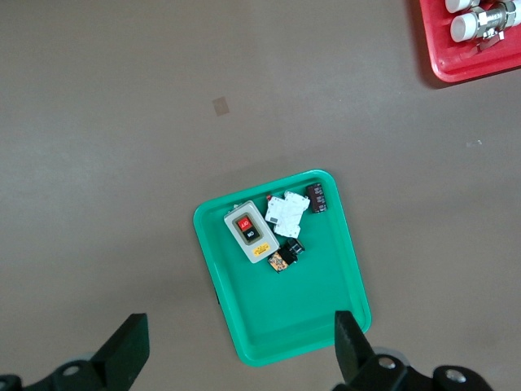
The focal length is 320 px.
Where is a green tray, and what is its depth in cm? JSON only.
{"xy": [279, 315], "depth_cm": 61.0}
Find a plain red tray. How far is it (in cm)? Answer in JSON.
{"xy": [454, 64], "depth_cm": 56.0}
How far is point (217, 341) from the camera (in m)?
0.61
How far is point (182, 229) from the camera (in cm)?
58.1
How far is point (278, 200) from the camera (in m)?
0.54
